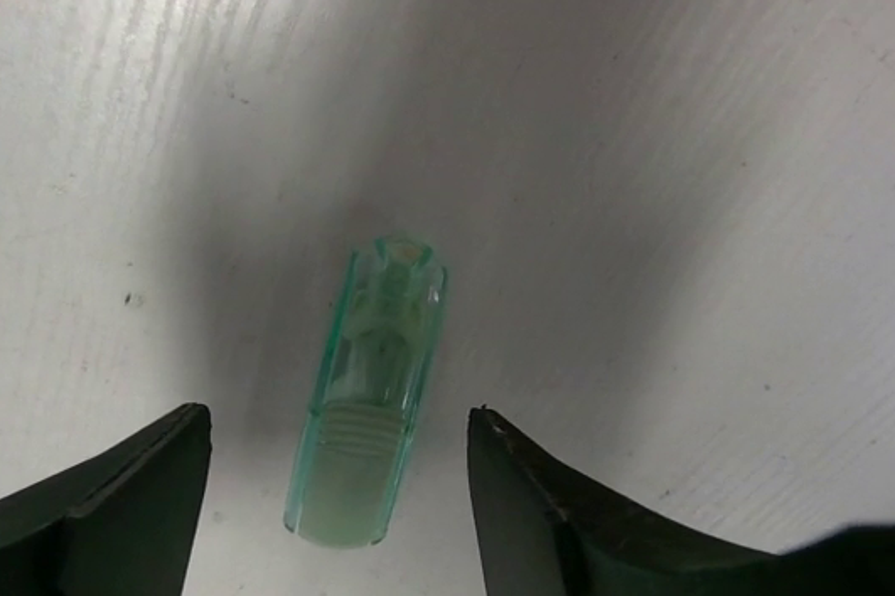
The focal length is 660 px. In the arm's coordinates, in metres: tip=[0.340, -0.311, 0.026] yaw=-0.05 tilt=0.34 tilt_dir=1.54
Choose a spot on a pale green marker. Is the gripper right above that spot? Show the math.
Pale green marker: pixel (373, 383)
Spot straight below the gripper: (336, 420)
Offset right in the image ≈ 0.008 m
Offset up in the image ≈ 0.010 m
Image right, in the arm's axes = (cos(yaw), sin(yaw)) = (cos(-0.05), sin(-0.05)) = (0.999, -0.050)
Image up, in the arm's axes = (-sin(yaw), cos(yaw)) = (0.050, 0.999)
Move = offset right × image right + offset up × image up = 0.008 × (0.999, -0.050) + 0.010 × (0.050, 0.999) = (0.008, 0.010) m
Goal = tip + move = (0.340, -0.311) + (0.008, 0.010) = (0.348, -0.301) m
Distance to move = √(0.008² + 0.010²) = 0.013 m
Lined up (within 0.02 m)? 0.013 < 0.02, so yes
